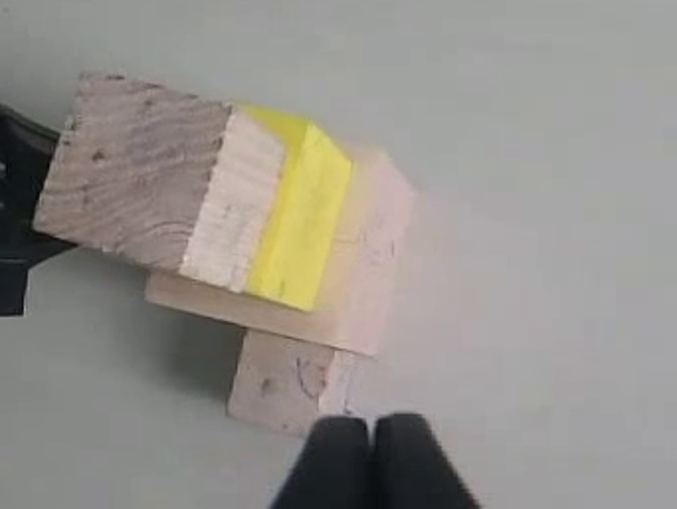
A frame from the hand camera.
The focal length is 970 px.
Prompt: In the actual world, the small cube at (293, 381) is how far from the surface at (375, 292), in centimetres? Roughly is fine. Tell me briefly.
Response: roughly 5 centimetres

Prompt: From this vantage point, how far off is the small cube at (293, 381), in centimetres? Roughly is fine. Tell me briefly.
Response: The depth is 41 centimetres.

Prompt: Depth of the surface at (561, 468) minus depth of the surface at (96, 147), in centimetres? Roughly is fine. Tell me briefly.
Response: 13 centimetres more distance.

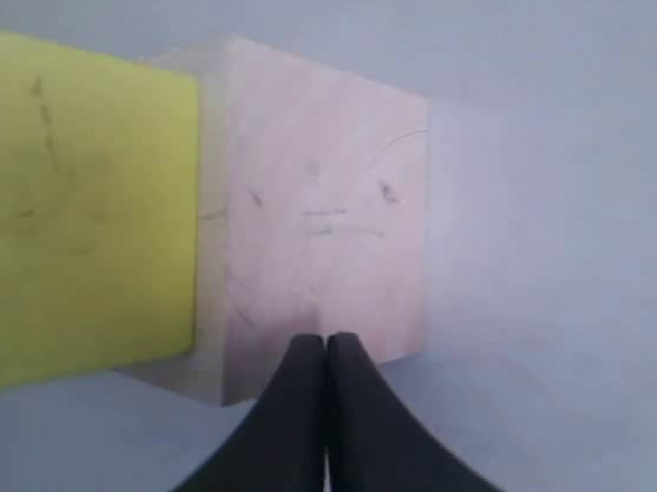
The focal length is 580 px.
Prompt: In the actual world, the surface at (200, 106) is how far from the large cube at (322, 229), in centimetres? Roughly is fine. Tell me briefly.
Response: roughly 4 centimetres

Prompt: From this vantage point, how far off is the large cube at (322, 229), in centimetres? Roughly is fine. Tell me briefly.
Response: The depth is 14 centimetres.

Prompt: Depth of the surface at (597, 287) minus depth of the surface at (76, 81), in centimetres? Roughly is fine. Tell me briefly.
Response: 4 centimetres more distance.

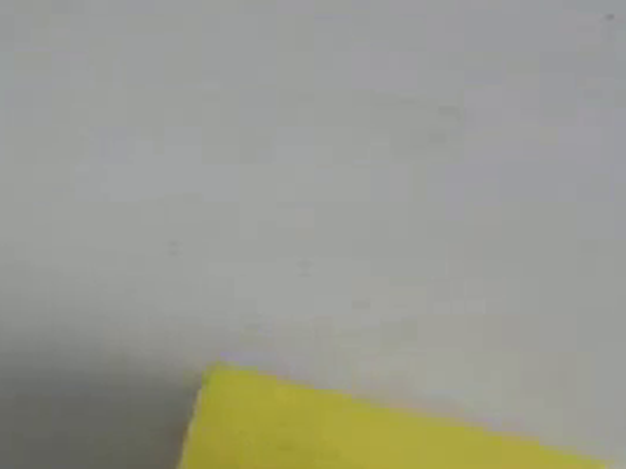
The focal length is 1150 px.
Prompt: In the actual world, the surface at (359, 449) is how far from the surface at (263, 301), in centimetres? Roughly is fine. Tell me briefly.
Response: roughly 7 centimetres

Prompt: From this vantage point, how far off is the surface at (470, 139), in centimetres? Roughly is fine. Tell me briefly.
Response: The depth is 23 centimetres.

Prompt: Depth of the surface at (263, 301) minus depth of the surface at (359, 449), in centimetres? Roughly is fine. Tell me briefly.
Response: 7 centimetres more distance.

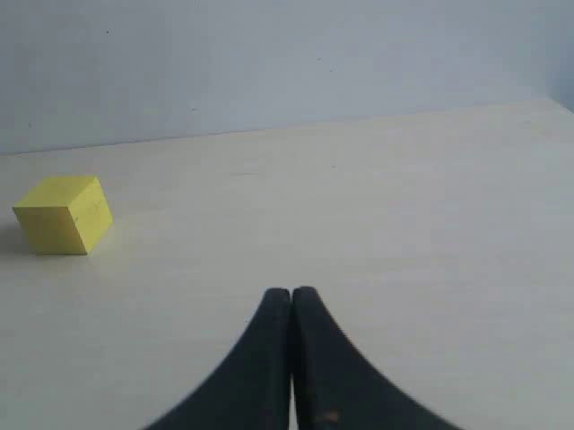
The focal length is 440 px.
Prompt: In the actual world, the yellow cube at (65, 216) is how far from the surface at (526, 331), in centimetres? Roughly is fine. Tell me briefly.
Response: roughly 41 centimetres

Prompt: From this vantage point, how far off is the yellow cube at (65, 216), in centimetres? Roughly is fine. Tell me briefly.
Response: The depth is 43 centimetres.

Prompt: Depth of the surface at (371, 255) minus depth of the surface at (526, 331), in centimetres? Roughly is fine. Tell me briefly.
Response: 9 centimetres more distance.

